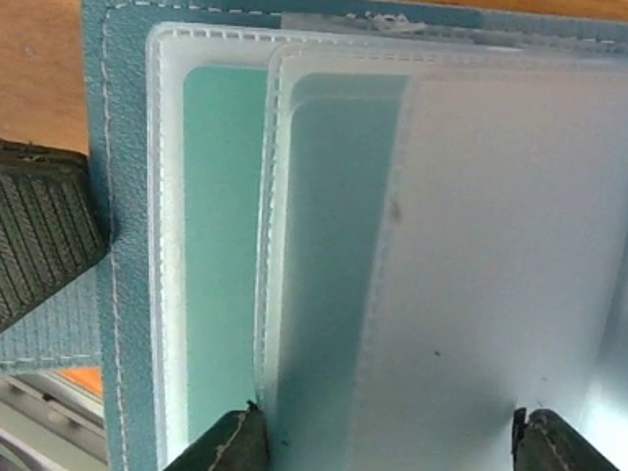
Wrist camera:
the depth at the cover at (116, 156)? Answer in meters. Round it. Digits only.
0.10
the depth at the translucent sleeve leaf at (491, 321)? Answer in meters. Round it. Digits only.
0.09
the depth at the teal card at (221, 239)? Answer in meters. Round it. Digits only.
0.10
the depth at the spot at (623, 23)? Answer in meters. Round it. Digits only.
0.09
